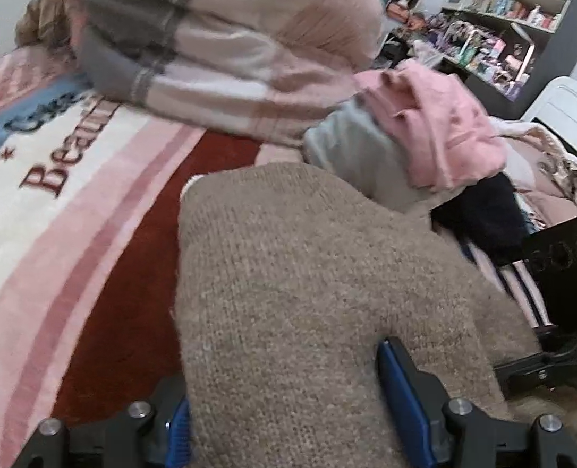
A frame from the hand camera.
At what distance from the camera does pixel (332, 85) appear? 0.453m.
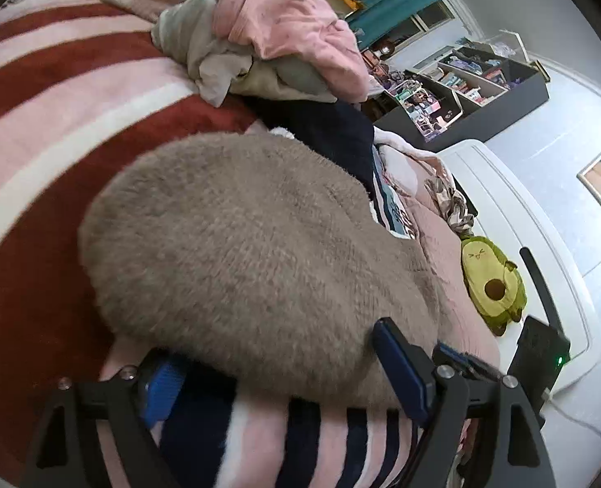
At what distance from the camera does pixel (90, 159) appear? 0.101m.
